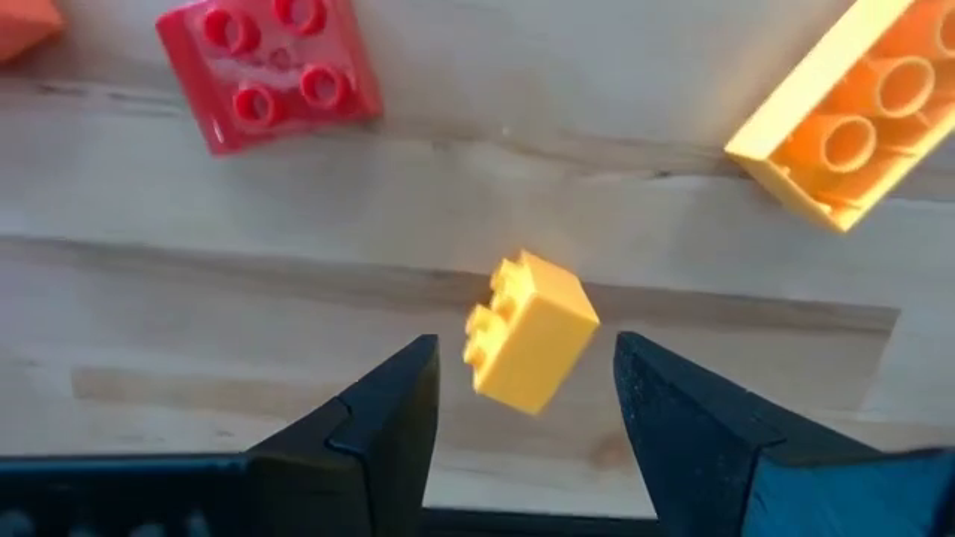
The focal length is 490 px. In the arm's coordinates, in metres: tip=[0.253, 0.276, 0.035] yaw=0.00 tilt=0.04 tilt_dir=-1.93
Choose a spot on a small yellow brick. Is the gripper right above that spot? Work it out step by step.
Small yellow brick: pixel (531, 328)
Where the gripper would land: (529, 328)
Gap right in the picture ≈ 0.001 m
Gap up in the picture ≈ 0.000 m
Picture right, in the arm's axes = (cos(yaw), sin(yaw)) = (cos(0.00), sin(0.00)) = (1.000, 0.000)
Picture up, in the arm's axes = (-sin(yaw), cos(yaw)) = (0.000, 1.000)
Move = gap right × picture right + gap up × picture up = 0.001 × (1.000, 0.000) + 0.000 × (0.000, 1.000) = (0.001, 0.000) m
New position = tip + move = (0.253, 0.276) + (0.001, 0.000) = (0.254, 0.276) m
Length of the move = √(0.001² + 0.000²) = 0.001 m
Lined up (within 0.02 m)? 0.001 < 0.02, so yes
